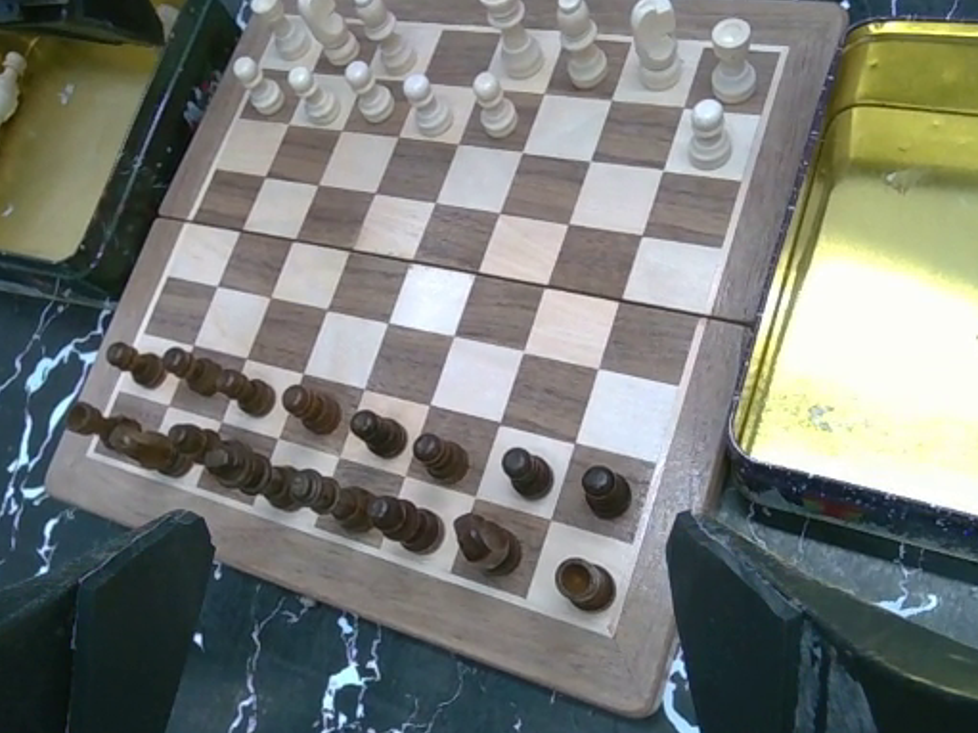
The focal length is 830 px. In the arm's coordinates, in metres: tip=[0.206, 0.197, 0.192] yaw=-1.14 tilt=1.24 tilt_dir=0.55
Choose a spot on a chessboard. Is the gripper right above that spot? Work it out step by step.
Chessboard: pixel (416, 376)
Going straight down, the gripper lands at: (598, 624)
Gap right in the picture ≈ -0.067 m
Gap up in the picture ≈ 0.101 m
Picture right, in the arm's axes = (cos(yaw), sin(yaw)) = (cos(-1.14), sin(-1.14)) = (0.418, -0.909)
Picture up, in the arm's axes = (-sin(yaw), cos(yaw)) = (0.909, 0.418)
Move = gap right × picture right + gap up × picture up = -0.067 × (0.418, -0.909) + 0.101 × (0.909, 0.418) = (0.064, 0.103) m
New position = tip + move = (0.206, 0.197) + (0.064, 0.103) = (0.270, 0.300) m
Length of the move = √(0.064² + 0.103²) = 0.121 m
Lined up (within 0.02 m)? 0.121 ≥ 0.02, so no
